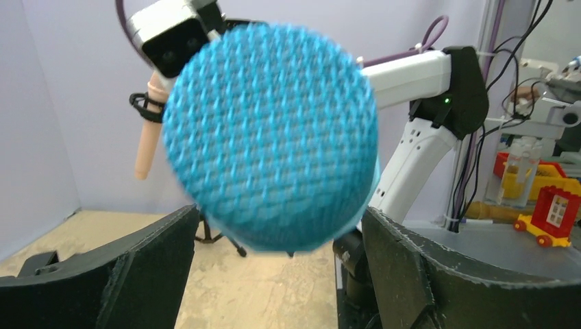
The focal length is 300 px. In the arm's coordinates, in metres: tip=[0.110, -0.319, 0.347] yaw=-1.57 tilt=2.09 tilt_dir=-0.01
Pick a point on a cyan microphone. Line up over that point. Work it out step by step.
Cyan microphone: at (269, 133)
Spot straight below the gripper: below the picture
Gap right in the picture: about 0.003 m
Gap up in the picture: about -0.083 m (measured parallel to the ground, though from here the point appears above the landing spot)
Picture right, in the arm's axes = (cos(yaw), sin(yaw)) = (cos(-1.57), sin(-1.57)) = (0.001, -1.000)
Picture up, in the arm's axes = (-sin(yaw), cos(yaw)) = (1.000, 0.001)
Move = gap right * picture right + gap up * picture up = 0.003 * (0.001, -1.000) + (-0.083) * (1.000, 0.001) = (-0.083, -0.003) m
Goal = tip + move = (0.110, -0.319) + (-0.083, -0.003) = (0.027, -0.322) m
Distance to move = sqrt((-0.083)^2 + (-0.003)^2) = 0.083 m
Lined up before the move (within 0.02 m)? 0.083 >= 0.02, so no
